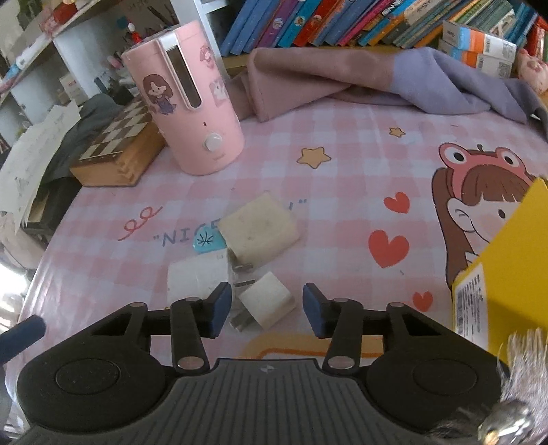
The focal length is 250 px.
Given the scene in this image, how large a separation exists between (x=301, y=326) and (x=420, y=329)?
0.359 ft

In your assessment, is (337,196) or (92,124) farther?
(92,124)

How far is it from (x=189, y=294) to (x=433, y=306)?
0.179 m

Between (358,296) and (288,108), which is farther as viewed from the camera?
(288,108)

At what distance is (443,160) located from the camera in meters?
0.222

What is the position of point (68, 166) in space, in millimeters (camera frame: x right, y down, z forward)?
(-355, -111, 352)

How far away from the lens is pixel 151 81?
0.612ft

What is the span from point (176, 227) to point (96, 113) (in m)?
0.348

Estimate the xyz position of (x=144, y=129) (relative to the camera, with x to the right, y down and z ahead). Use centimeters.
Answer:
(-16.7, -13.5, 30.6)

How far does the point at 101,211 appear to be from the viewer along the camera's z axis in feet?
0.994

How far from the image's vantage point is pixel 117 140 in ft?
1.010

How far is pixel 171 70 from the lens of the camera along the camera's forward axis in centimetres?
17.9

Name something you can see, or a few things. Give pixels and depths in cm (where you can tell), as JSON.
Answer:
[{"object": "wooden chessboard box", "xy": [113, 150], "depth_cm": 29.0}, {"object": "pink cylinder appliance", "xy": [192, 102], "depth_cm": 21.0}, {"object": "cream charger", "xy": [260, 229], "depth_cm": 19.1}, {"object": "small white charger plug", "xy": [269, 302], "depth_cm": 15.7}, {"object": "yellow box", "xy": [496, 274]}, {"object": "larger white charger", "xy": [195, 279], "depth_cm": 18.0}]

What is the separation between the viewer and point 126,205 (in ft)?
0.960

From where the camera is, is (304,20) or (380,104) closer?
(380,104)

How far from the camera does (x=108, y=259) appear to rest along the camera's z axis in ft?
0.815

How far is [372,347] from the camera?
0.457 ft

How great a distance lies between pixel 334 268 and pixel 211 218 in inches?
4.98
